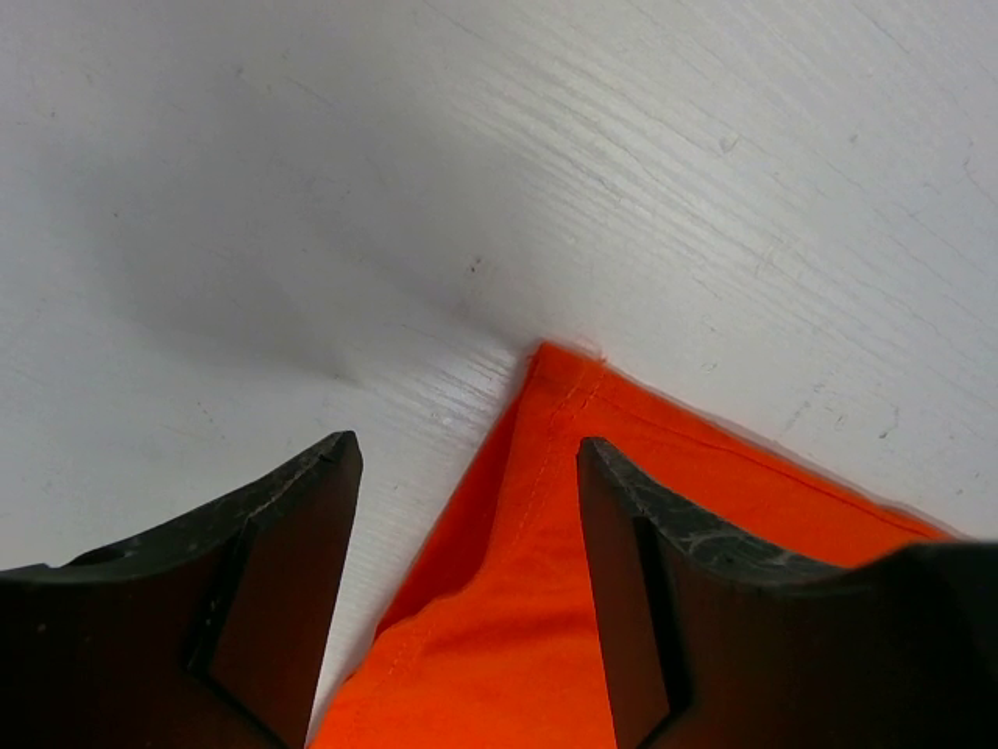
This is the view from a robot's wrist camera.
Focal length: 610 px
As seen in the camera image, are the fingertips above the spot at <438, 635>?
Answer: Yes
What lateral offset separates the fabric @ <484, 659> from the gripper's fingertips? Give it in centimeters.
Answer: Right by 0.4 centimeters
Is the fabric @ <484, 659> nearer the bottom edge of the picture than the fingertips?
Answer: Yes
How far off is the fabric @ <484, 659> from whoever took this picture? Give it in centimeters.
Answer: About 22.1 centimeters
